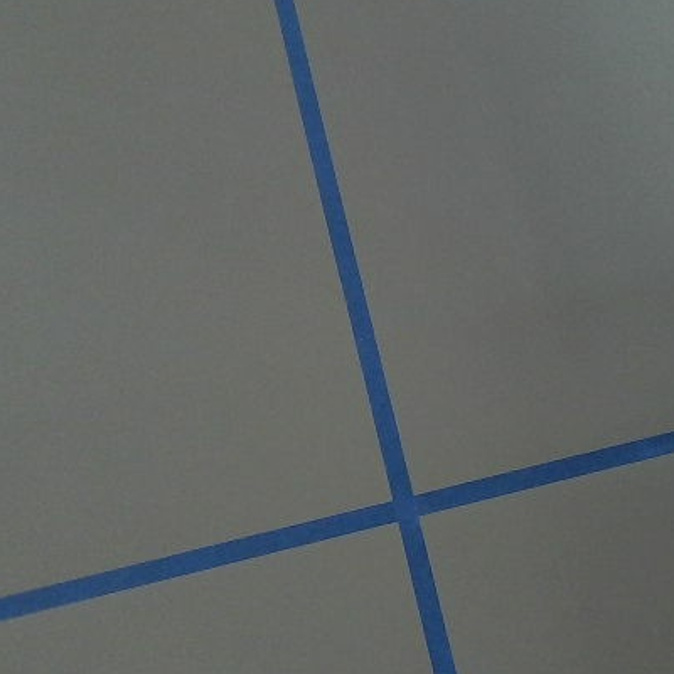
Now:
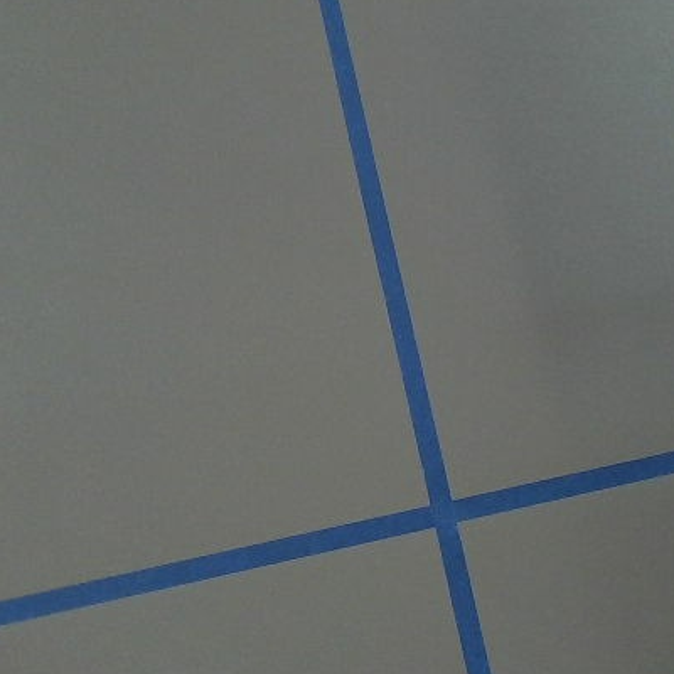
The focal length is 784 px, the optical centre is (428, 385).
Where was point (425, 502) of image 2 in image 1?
[388, 498]
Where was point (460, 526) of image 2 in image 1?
[422, 520]
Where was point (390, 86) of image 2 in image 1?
[347, 96]
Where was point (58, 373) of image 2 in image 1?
[32, 382]
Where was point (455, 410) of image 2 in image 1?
[416, 408]
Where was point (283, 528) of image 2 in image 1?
[252, 526]
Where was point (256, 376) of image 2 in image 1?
[223, 381]
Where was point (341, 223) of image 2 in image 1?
[302, 230]
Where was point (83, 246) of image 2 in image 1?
[54, 259]
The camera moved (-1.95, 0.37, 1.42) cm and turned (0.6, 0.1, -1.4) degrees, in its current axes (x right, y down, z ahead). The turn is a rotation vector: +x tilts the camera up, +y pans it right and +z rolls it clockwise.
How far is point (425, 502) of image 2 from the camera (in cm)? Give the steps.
Same point in image 1: (388, 498)
Lens distortion: small
Corrected for the turn = (388, 498) rotated by (-0.6, -0.1, 1.4) degrees = (384, 505)
Shift in x = 384 - 425 = -41 px
Pixels from centre = 384 - 428 = -44 px
Depth = (focal length * move right - pixels from centre * move ahead) / shift = (784 * (-1.95) - (-44) * 1.42) / (-41) = (-1528.8 - (-62.48)) / (-41) = -1466.32 / (-41) = 35.8 cm
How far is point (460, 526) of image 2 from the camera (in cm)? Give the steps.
Same point in image 1: (422, 520)
Lens distortion: small
Corrected for the turn = (422, 520) rotated by (-0.6, -0.1, 1.4) degrees = (417, 528)
Shift in x = 417 - 460 = -43 px
Pixels from centre = 417 - 428 = -11 px
Depth = (focal length * move right - pixels from centre * move ahead) / shift = (784 * (-1.95) - (-11) * 1.42) / (-43) = (-1528.8 - (-15.62)) / (-43) = -1513.18 / (-43) = 35.2 cm
